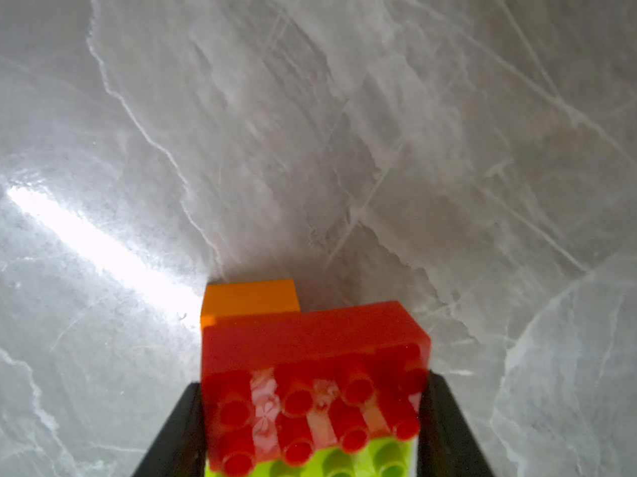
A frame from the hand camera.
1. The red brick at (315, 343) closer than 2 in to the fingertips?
Yes
